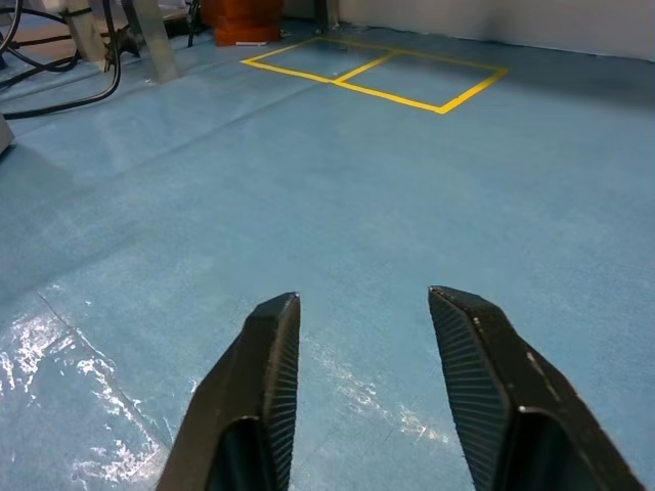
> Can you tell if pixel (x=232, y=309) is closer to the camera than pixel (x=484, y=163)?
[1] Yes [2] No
1
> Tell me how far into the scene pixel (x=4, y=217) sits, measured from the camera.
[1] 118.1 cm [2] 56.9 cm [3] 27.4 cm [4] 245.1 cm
3
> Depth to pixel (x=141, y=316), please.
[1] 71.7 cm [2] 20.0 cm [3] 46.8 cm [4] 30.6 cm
2
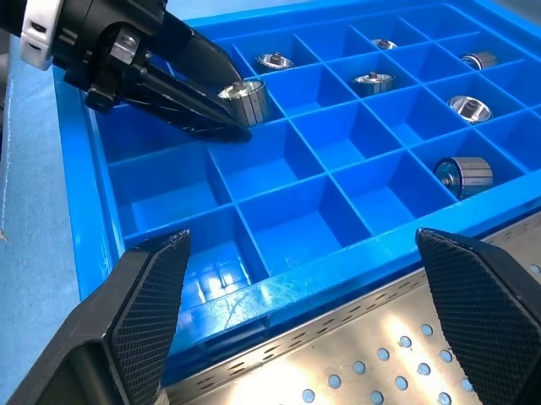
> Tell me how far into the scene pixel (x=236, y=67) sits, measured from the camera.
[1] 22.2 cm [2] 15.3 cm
1
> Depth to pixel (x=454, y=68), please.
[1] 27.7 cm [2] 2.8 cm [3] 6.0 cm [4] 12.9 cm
1
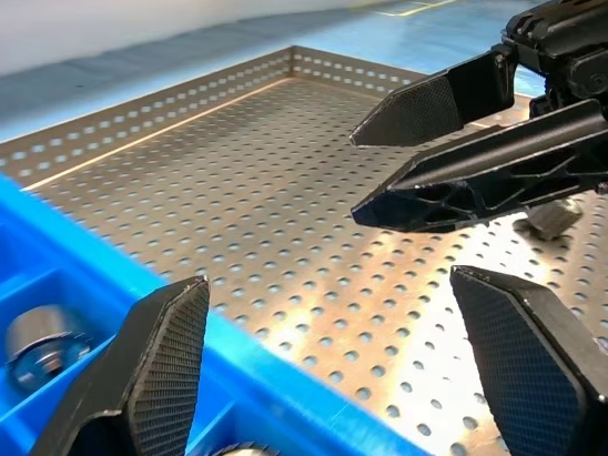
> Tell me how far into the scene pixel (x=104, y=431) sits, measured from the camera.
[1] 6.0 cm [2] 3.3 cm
1
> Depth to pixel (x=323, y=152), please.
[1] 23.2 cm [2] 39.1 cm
2
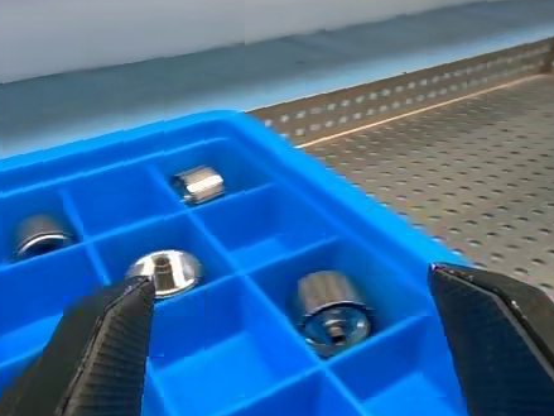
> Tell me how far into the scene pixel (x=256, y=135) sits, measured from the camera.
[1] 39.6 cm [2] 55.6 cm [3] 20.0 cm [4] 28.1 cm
4
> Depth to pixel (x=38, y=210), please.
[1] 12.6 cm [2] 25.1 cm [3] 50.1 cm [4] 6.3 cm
2
